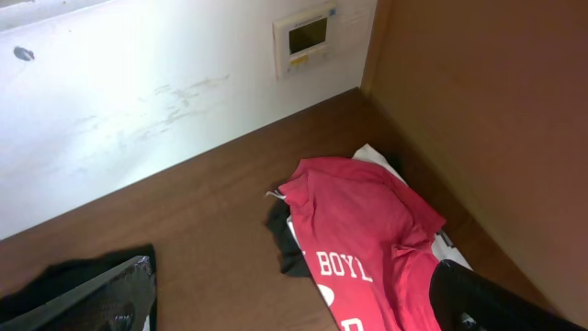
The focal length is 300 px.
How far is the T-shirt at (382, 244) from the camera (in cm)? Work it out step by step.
Real span ≈ 23.7 cm
Endpoints: (299, 244), (430, 244)
Span in pixels = 430 - 299 = 131 px
Distance = focal length × real span / span in pixels = 300 × 23.7 / 131 = 54.3 cm
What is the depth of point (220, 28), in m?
0.47
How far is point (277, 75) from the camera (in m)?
0.61
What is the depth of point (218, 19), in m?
0.46
